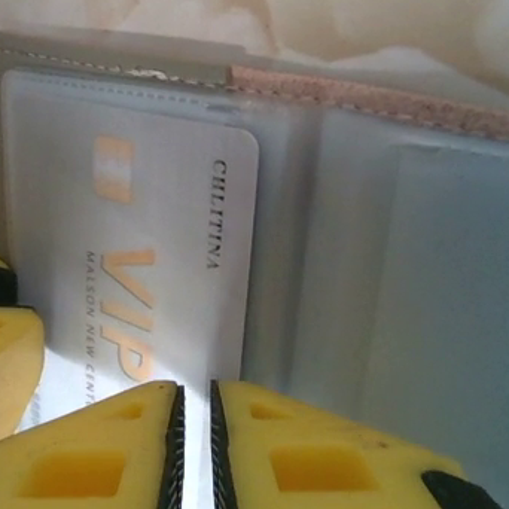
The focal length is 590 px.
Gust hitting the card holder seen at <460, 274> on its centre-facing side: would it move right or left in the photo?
right
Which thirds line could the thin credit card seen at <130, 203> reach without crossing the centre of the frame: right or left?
left
